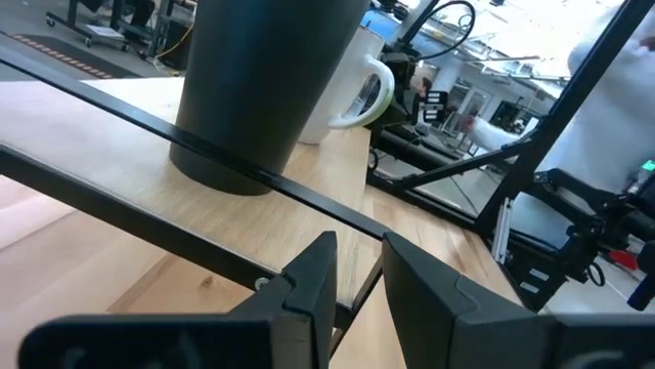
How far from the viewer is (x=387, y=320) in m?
0.356

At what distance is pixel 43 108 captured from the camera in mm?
161

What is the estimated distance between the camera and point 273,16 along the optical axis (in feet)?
0.462

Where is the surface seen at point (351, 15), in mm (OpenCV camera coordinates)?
(10, -81, 156)

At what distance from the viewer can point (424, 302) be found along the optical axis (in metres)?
0.068

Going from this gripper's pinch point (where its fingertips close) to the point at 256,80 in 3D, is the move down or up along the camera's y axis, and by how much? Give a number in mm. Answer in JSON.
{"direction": "up", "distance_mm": 69}

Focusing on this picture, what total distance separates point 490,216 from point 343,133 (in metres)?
0.601

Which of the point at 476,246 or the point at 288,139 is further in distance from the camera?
the point at 476,246

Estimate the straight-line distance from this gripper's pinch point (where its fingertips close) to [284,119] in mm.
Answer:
88

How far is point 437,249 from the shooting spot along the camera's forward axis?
0.656 meters

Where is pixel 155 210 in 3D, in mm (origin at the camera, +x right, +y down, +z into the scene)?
(-73, 9, 137)

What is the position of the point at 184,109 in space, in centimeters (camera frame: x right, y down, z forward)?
(-7.6, -4.1, 17.1)

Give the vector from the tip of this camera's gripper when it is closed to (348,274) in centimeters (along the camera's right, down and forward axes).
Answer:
(-0.2, 2.0, 4.2)

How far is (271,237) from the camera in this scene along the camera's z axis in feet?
0.507

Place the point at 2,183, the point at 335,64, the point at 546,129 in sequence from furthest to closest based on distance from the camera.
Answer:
the point at 546,129 → the point at 2,183 → the point at 335,64

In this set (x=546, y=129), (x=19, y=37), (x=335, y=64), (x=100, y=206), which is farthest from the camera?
(x=19, y=37)

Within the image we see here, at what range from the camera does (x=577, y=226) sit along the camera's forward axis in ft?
2.506

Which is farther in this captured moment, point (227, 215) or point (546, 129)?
point (546, 129)

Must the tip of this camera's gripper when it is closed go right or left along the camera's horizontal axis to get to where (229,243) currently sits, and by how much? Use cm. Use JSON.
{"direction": "left", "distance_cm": 5.2}

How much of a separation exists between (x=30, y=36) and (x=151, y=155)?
3567mm

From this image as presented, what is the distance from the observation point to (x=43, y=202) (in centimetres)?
31.6

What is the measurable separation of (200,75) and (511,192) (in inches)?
32.11

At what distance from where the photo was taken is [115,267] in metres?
0.289

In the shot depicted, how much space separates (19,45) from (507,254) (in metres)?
3.336

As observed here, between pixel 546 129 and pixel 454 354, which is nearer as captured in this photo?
pixel 454 354

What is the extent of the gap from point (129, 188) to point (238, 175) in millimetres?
49

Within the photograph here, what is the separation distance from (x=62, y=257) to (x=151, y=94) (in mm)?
159
